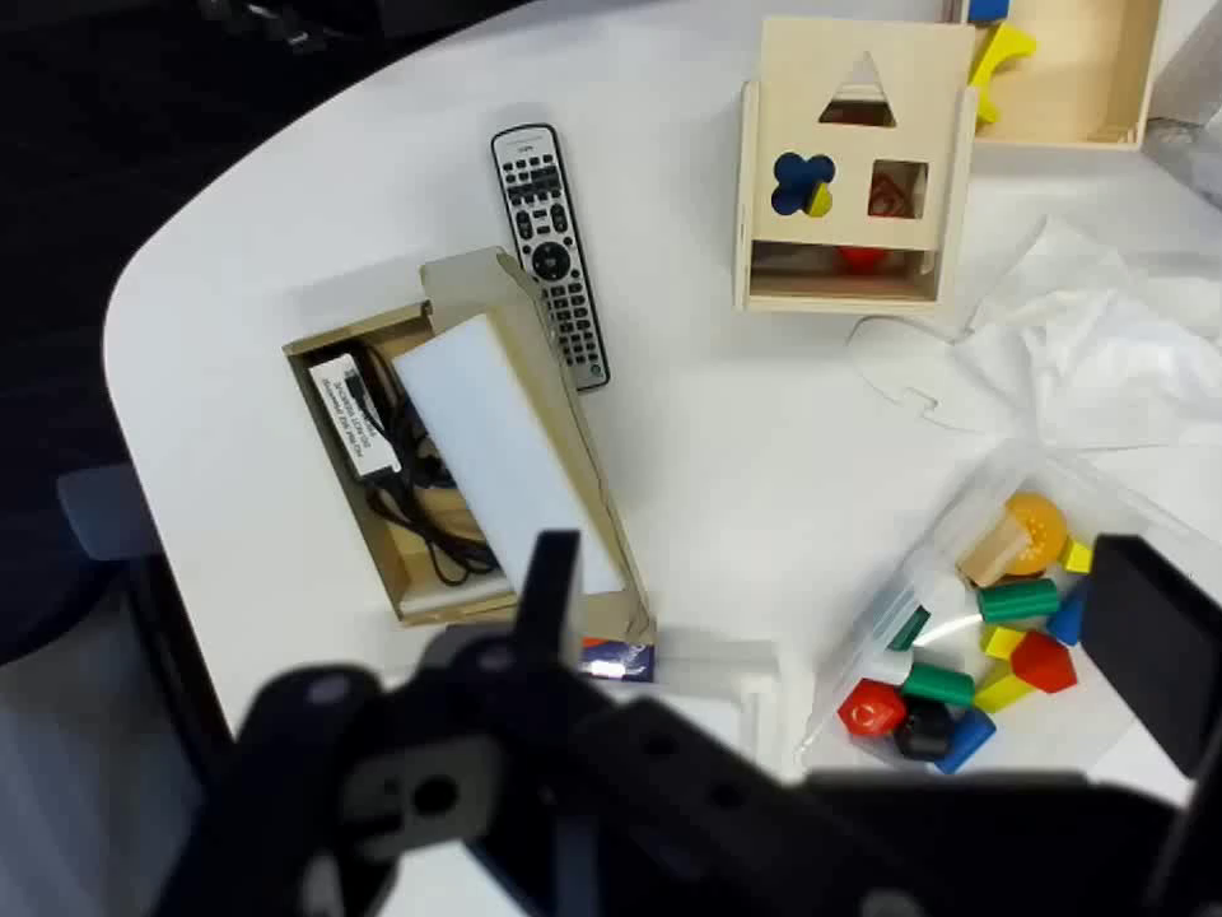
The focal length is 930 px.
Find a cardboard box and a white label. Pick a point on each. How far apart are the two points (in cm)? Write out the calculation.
Cardboard box: pixel (476, 284), depth ≈ 69.5 cm
White label: pixel (369, 450), depth ≈ 80.4 cm
Difference in the image plane ≈ 16.6 cm
Depth difference = 80.4 - 69.5 = 10.9 cm
Straight-line distance = √(difference in the image plane² + depth difference²) = √(16.6² + 10.9²) = 19.9 cm
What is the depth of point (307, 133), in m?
0.741
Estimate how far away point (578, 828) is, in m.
0.095
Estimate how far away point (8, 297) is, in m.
1.563
